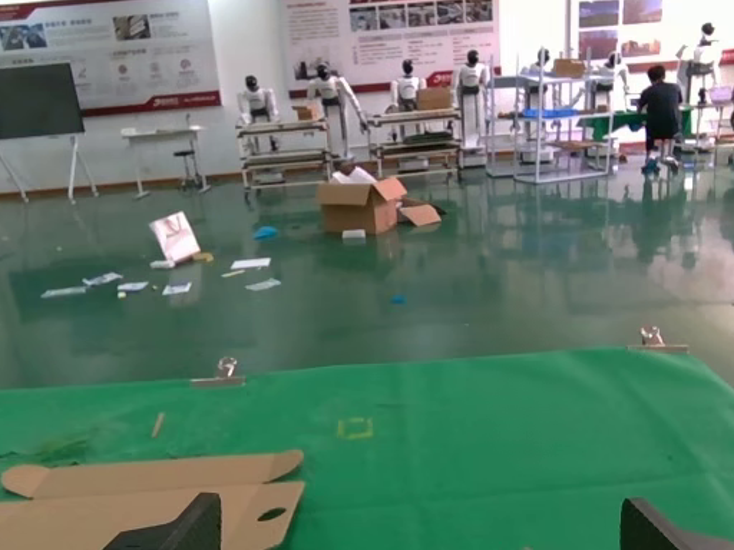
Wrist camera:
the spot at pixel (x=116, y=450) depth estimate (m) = 0.6
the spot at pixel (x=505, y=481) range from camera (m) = 0.5
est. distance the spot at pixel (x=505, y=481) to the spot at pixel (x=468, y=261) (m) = 3.5
